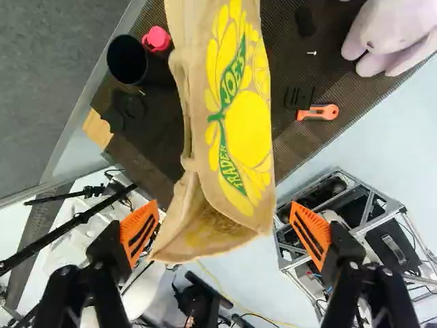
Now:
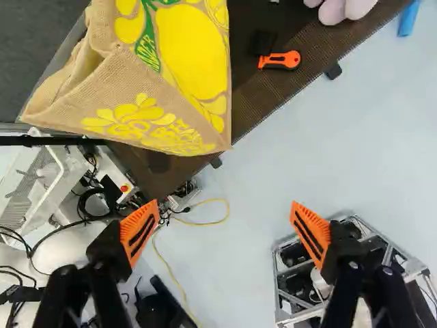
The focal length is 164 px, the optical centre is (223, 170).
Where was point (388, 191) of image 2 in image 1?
[390, 173]
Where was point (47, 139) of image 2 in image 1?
[96, 208]
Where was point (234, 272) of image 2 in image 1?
[259, 257]
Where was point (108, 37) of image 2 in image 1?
[212, 180]
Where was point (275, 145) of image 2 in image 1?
hidden
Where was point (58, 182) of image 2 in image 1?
hidden
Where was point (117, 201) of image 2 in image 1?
hidden
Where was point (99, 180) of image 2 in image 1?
hidden
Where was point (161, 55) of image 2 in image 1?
[230, 153]
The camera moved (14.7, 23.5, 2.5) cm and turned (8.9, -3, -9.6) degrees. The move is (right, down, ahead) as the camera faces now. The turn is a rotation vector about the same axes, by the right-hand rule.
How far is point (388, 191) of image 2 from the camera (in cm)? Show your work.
Match in image 1: (390, 173)
Lens distortion: too large to triangulate
Depth by eye ≈ 91.3 cm
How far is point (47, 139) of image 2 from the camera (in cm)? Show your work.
Match in image 1: (96, 208)
Lens distortion: small
Corrected for the turn = (96, 208) rotated by (-8.9, 3, 9.6) degrees = (98, 212)
Disparity in y = 212 − 139 = 73 px
Pixels from centre = 212 − 170 = 42 px
Depth = (focal length × move down − pixels from centre × move ahead) ÷ disparity = (164 × 23.5 − 42 × 2.5) ÷ 73 = (3854 − 105) ÷ 73 = 3749 ÷ 73 = 51.4 cm
